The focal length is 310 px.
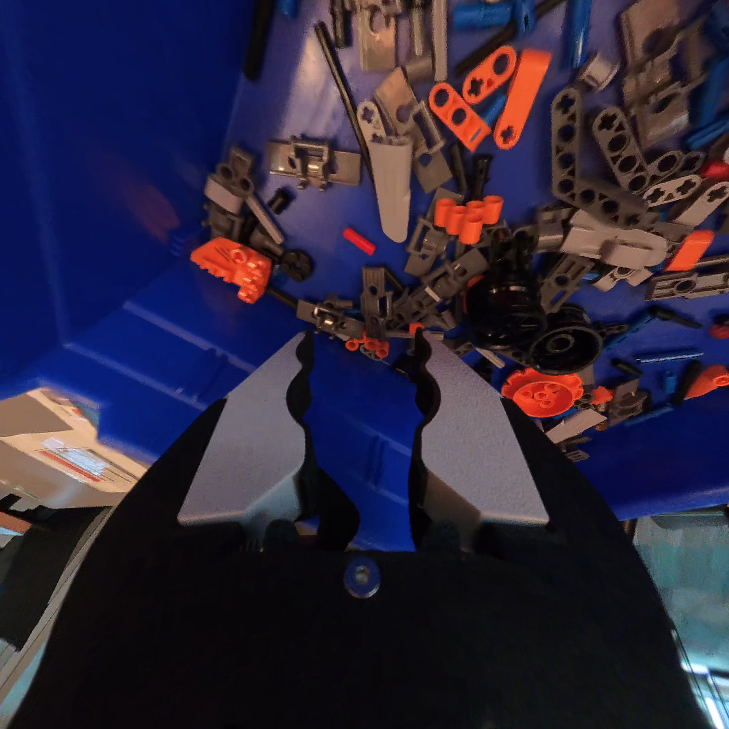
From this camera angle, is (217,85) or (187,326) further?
(187,326)

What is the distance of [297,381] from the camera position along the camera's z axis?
0.101 metres

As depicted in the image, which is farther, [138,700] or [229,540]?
[229,540]

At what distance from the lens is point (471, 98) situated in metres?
0.097

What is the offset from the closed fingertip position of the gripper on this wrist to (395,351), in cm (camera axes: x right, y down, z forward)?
(1.9, 0.7, 3.4)

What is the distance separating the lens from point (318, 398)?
15.5 centimetres

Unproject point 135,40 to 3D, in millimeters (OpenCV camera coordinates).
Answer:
(-53, -76, 71)

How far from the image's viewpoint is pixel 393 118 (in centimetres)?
10.7

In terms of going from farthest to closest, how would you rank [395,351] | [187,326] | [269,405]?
[395,351], [187,326], [269,405]

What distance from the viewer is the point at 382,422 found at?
0.171 meters

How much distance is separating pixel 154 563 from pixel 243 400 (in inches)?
1.75

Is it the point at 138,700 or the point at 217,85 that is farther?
the point at 217,85

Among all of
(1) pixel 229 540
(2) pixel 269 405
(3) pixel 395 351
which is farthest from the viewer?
(3) pixel 395 351

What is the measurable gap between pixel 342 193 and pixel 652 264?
0.125m

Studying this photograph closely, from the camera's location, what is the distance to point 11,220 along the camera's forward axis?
2.78 inches

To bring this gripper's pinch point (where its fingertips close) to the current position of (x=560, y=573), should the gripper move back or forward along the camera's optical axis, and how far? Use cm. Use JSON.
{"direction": "back", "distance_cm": 9.9}

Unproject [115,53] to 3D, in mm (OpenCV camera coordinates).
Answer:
(-56, -70, 69)

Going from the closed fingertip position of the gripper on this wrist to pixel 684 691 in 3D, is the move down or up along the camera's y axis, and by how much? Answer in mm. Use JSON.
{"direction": "down", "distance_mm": 60}

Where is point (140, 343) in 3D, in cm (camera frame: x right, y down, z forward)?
(-9.2, -0.9, 12.5)

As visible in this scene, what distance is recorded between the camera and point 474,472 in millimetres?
70

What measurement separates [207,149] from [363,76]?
63mm

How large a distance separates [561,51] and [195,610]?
0.531ft

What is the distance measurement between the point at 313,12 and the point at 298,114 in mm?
26

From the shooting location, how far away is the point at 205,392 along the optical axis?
129 mm

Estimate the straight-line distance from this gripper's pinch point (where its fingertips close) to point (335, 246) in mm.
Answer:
44

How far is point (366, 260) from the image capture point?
0.149 m

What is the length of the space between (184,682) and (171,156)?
0.134 metres
